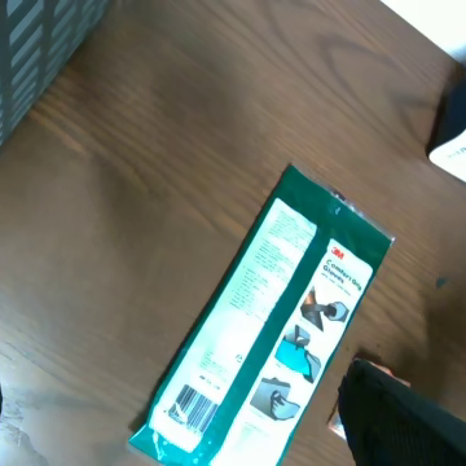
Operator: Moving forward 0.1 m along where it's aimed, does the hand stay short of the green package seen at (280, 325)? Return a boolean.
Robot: True
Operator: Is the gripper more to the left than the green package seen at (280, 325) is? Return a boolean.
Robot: True
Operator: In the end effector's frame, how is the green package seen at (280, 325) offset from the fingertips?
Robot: Right by 0.101 m, then down by 0.177 m, then forward by 0.244 m
